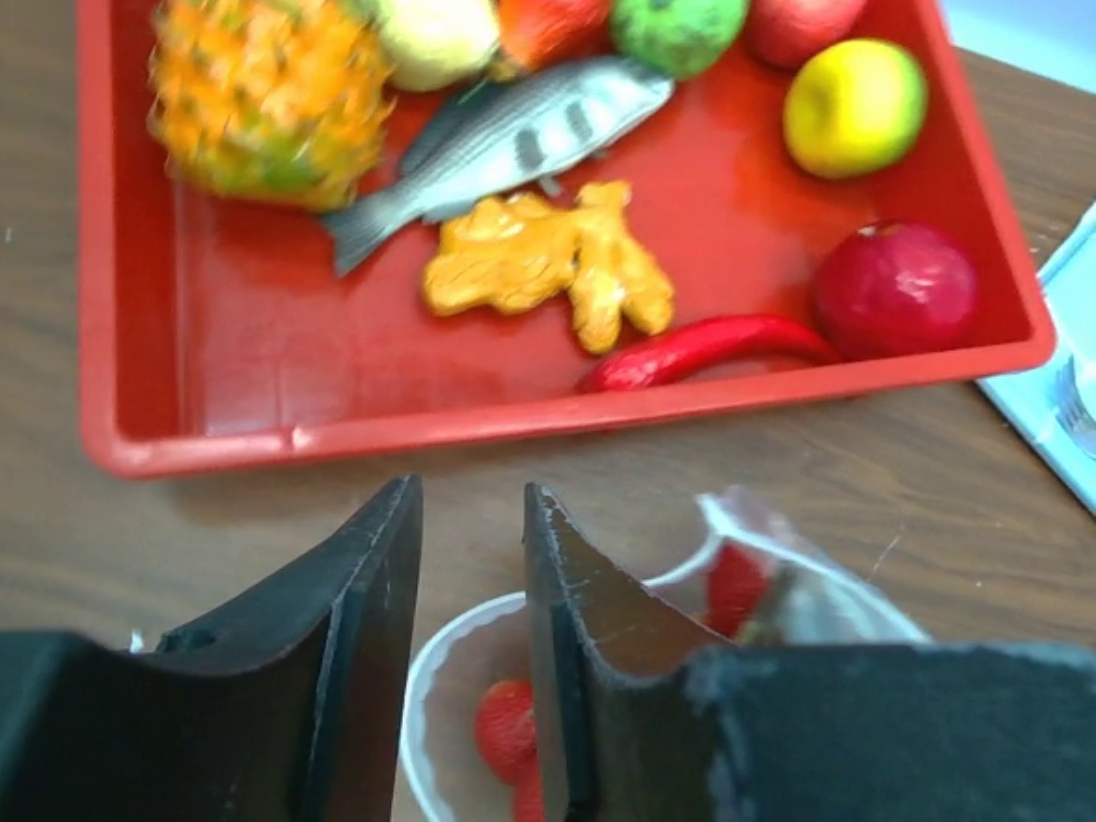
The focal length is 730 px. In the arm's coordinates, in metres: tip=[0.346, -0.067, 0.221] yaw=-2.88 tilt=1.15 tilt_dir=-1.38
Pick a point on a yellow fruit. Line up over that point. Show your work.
Yellow fruit: pixel (269, 68)
Spot straight below the gripper: (414, 563)
Offset right in the image ≈ -0.070 m
Offset up in the image ≈ 0.181 m
Image right, in the arm's axes = (cos(yaw), sin(yaw)) = (cos(-2.88), sin(-2.88)) = (-0.966, -0.259)
Image up, in the arm's axes = (-sin(yaw), cos(yaw)) = (0.259, -0.966)
Move = offset right · image right + offset up · image up = -0.070 · (-0.966, -0.259) + 0.181 · (0.259, -0.966) = (0.114, -0.157) m
New position = tip + move = (0.346, -0.067) + (0.114, -0.157) = (0.460, -0.224) m
Length of the move = √(0.114² + (-0.157)²) = 0.194 m
Lined up to begin with (within 0.02 m)? 0.194 ≥ 0.02, so no
